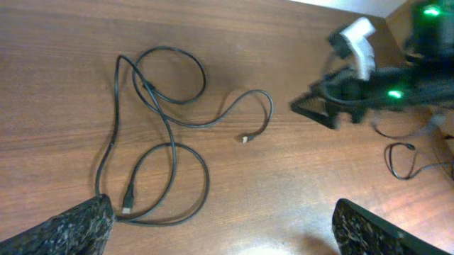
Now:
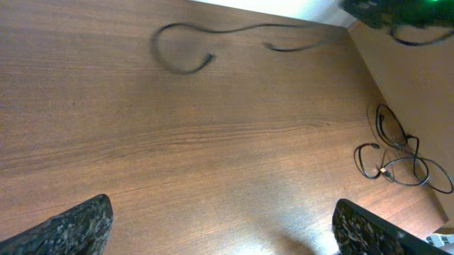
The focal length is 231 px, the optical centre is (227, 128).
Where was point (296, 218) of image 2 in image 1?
[320, 214]
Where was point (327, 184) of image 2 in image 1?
[354, 182]
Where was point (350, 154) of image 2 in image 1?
[381, 152]
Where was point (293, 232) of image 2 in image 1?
[316, 228]
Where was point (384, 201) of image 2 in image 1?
[417, 204]
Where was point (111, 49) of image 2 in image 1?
[143, 35]
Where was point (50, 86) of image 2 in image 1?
[85, 69]
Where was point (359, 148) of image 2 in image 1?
[390, 147]
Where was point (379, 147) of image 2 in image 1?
[414, 148]
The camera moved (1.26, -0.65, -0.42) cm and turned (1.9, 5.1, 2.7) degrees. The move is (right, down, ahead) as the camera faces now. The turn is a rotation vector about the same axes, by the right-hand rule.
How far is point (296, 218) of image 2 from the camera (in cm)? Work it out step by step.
Same point in image 1: (320, 214)
Lens distortion: small
With the camera's turn undone = (320, 214) rotated by (-1.9, -5.1, -2.7) degrees = (302, 216)
Shift in x = 302 - 296 = 6 px, too small to triangulate
Depth ≈ 51.5 cm
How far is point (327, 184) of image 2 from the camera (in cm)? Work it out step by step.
Same point in image 1: (354, 182)
Lens distortion: small
With the camera's turn undone = (354, 182) rotated by (-1.9, -5.1, -2.7) degrees = (332, 182)
Shift in x = 332 - 327 = 5 px, too small to triangulate
Depth ≈ 59.3 cm
